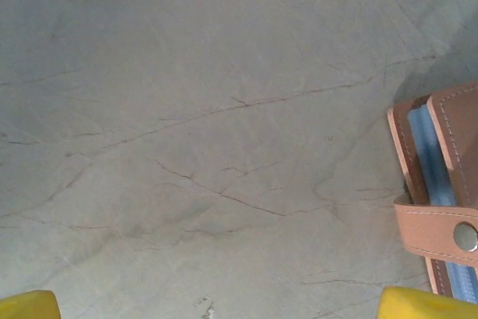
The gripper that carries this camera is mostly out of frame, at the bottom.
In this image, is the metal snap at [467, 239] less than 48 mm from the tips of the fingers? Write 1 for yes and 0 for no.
0

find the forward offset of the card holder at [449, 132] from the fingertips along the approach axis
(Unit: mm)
67 mm.

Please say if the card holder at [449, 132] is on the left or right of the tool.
Right.

